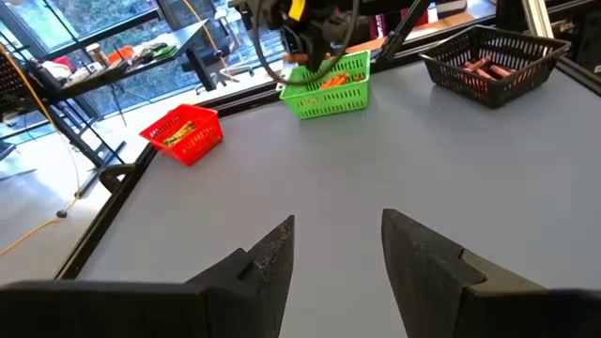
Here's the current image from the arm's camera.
Q: Tell which is farther away: the spot at pixel (128, 151) or the spot at pixel (41, 231).
A: the spot at pixel (128, 151)
Q: I need to know: is the spot at pixel (18, 54) nearer the camera than the spot at pixel (235, 50) is?
A: yes
Q: How far is the spot at pixel (48, 39) from where the picture was taken? (Unit: meters)
A: 2.95 m
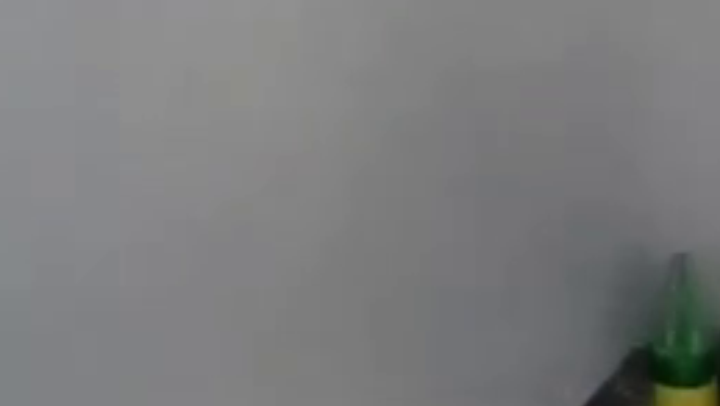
Q: How far is the spot at pixel (20, 304) from where the picture was taken? (Unit: meters)
A: 0.11 m
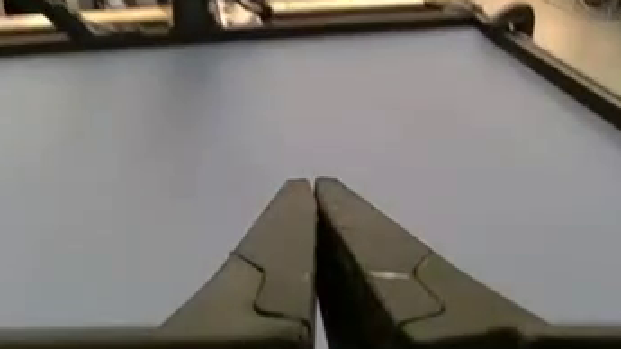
Q: How far is the spot at pixel (481, 213) from where the picture was taken? (Unit: meters)
A: 0.41 m
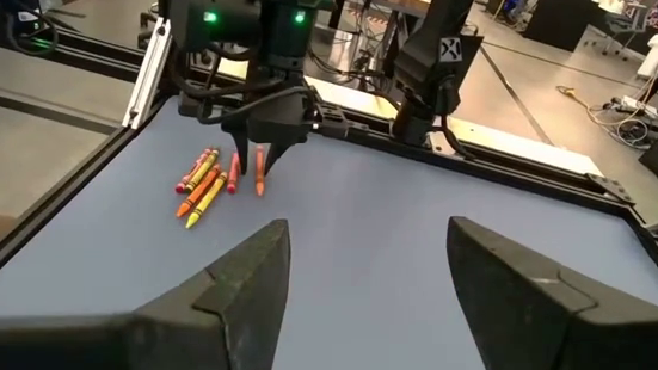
Q: How far is the spot at pixel (332, 353) from where the picture was taken? (Unit: meters)
A: 0.32 m
